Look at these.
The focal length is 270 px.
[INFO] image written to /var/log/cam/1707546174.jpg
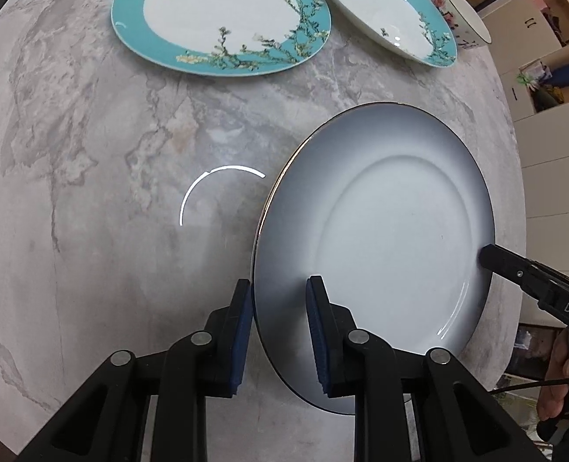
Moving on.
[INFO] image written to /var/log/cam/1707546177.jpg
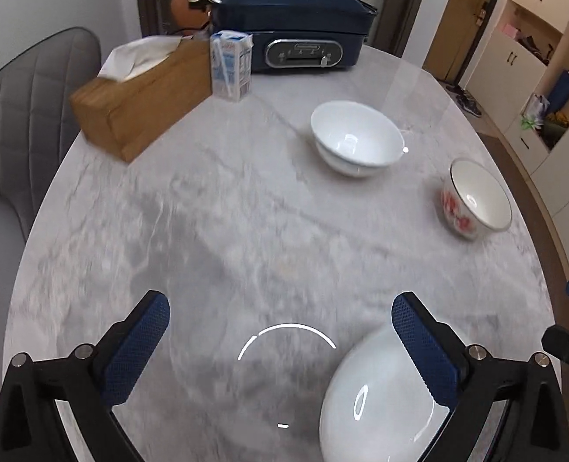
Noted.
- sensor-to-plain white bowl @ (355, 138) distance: 33.4 cm
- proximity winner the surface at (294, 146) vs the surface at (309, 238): The surface at (309, 238)
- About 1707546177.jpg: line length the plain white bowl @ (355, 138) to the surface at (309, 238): 15.3 cm
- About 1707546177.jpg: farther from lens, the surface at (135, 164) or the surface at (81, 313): The surface at (135, 164)
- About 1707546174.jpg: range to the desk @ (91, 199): 13.7 cm
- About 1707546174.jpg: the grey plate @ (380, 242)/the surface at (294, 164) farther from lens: The grey plate @ (380, 242)
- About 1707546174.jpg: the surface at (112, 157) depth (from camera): 14.2 cm
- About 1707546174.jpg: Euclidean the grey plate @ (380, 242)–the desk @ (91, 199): 17.7 cm
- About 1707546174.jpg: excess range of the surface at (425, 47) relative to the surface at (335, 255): 10.5 cm
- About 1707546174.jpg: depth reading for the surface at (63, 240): 12.9 cm
